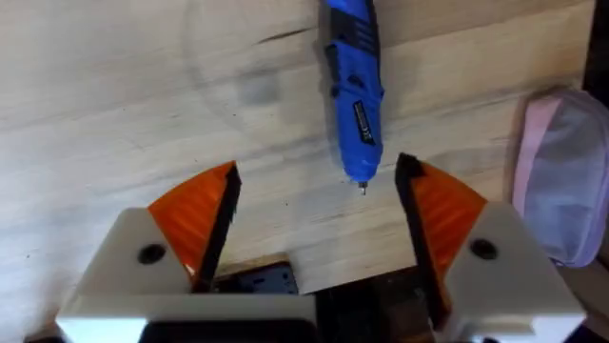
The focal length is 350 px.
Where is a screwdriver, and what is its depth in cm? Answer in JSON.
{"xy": [354, 90], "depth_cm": 34.4}
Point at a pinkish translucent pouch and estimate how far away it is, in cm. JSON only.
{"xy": [561, 176], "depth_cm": 40.5}
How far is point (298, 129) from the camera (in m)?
0.387
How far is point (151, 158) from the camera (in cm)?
37.3
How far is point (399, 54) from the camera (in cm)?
37.9
